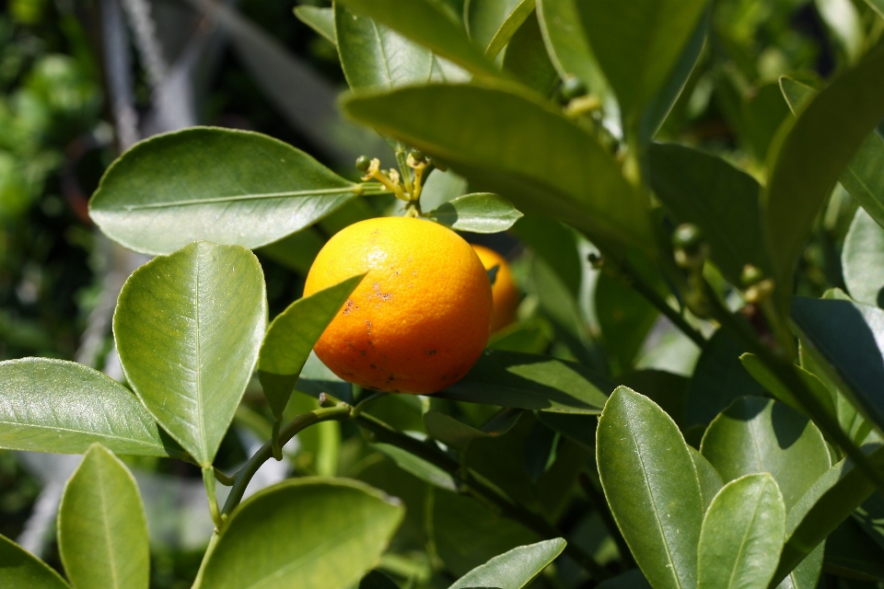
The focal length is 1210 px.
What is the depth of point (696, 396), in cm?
31.7
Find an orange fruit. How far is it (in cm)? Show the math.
Location: (403, 306)
Edge pixels: (361, 221), (444, 386)
Size in the image = √((444 - 361)² + (386 - 221)²) = 185 px
Actual size ≈ 4.1 cm
Distance = focal length × actual size / size in the image = 1210 × 4.1 / 185 = 26.8 cm
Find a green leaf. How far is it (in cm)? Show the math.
Location: (505, 168)
Edge pixels: (348, 97), (646, 215)
Size in the image = √((646 - 348)² + (215 - 97)²) = 321 px
Actual size ≈ 5.3 cm
Distance = focal length × actual size / size in the image = 1210 × 5.3 / 321 = 20.0 cm
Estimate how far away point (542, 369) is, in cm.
28.9
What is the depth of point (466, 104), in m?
0.197
